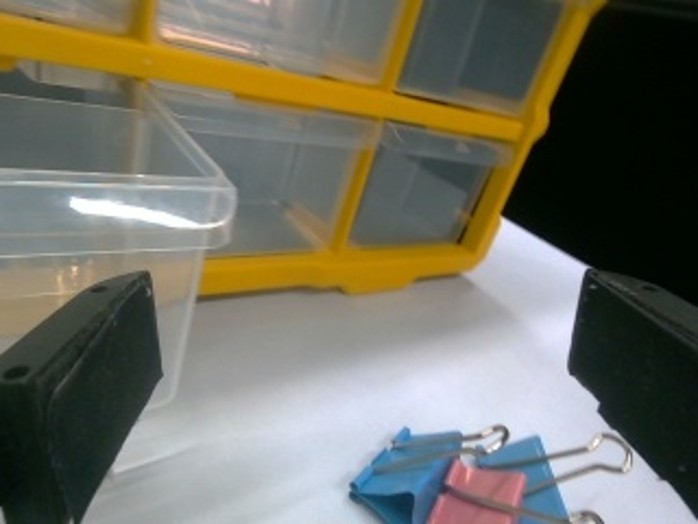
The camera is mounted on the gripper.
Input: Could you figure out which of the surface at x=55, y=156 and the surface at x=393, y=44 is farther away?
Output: the surface at x=393, y=44
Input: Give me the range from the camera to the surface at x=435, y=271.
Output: ~33.7 cm
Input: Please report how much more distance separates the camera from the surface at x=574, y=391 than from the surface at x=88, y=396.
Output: ~21.2 cm
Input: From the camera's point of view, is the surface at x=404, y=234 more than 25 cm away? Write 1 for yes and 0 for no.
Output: 1
